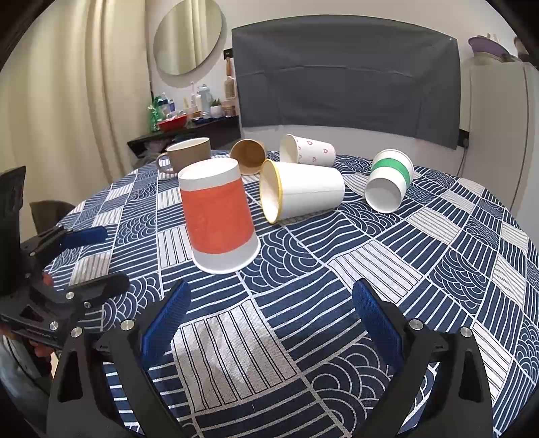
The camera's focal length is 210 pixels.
[INFO] real length of the yellow-rimmed white cup at x=292, y=190 (centimeters): 10.7
[INFO] the yellow-rimmed white cup at x=292, y=190 grip opening (centimeters): 5.9
[INFO] the orange paper cup at x=223, y=239 z-depth (centimeters): 17.4
